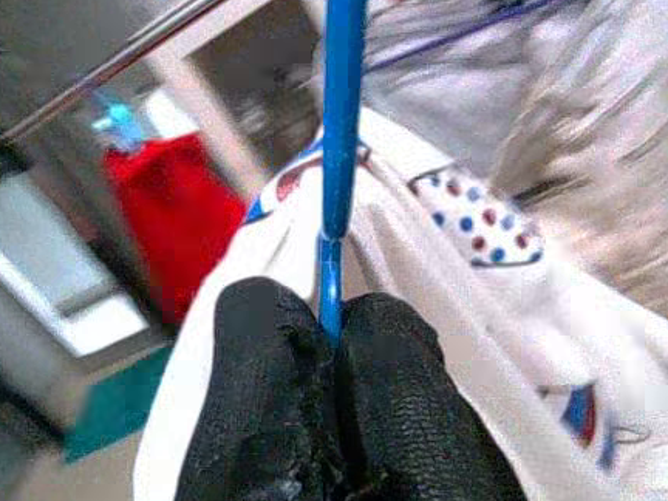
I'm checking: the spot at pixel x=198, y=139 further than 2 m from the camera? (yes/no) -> No.
